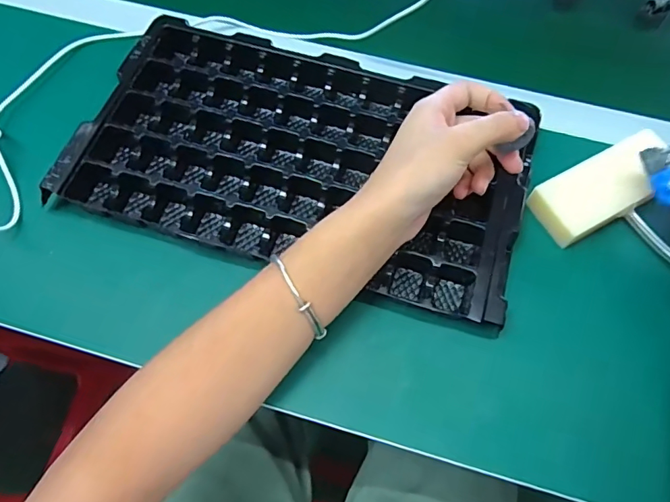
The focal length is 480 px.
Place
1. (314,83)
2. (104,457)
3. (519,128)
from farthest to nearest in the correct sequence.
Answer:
1. (314,83)
2. (519,128)
3. (104,457)

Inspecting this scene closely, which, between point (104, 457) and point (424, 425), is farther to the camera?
point (424, 425)

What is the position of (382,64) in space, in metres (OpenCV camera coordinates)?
(0.043, -0.167, 0.423)

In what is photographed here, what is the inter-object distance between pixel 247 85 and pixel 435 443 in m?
0.324

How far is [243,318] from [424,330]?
0.447 ft

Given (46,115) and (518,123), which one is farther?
(46,115)

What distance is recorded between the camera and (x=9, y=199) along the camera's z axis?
397 millimetres

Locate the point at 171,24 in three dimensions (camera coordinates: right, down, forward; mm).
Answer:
(-149, -207, 437)

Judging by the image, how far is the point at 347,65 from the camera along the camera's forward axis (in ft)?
1.386

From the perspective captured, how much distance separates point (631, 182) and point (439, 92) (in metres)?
0.173

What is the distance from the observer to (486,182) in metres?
0.341

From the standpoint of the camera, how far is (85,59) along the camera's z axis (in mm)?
471

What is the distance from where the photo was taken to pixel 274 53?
0.425 meters

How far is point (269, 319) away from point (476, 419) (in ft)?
0.551

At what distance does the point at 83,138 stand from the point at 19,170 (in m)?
0.074

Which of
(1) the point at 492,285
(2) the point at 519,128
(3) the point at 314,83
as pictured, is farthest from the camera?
(3) the point at 314,83

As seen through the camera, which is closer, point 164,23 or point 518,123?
point 518,123

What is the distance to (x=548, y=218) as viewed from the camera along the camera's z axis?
14.75 inches

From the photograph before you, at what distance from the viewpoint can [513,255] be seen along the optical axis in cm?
38.0

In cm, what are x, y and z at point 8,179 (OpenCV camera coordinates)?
(-27.1, -6.0, 40.5)

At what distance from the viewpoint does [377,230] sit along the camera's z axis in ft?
0.986

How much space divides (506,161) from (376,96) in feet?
0.464

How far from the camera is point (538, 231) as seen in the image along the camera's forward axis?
0.385 meters
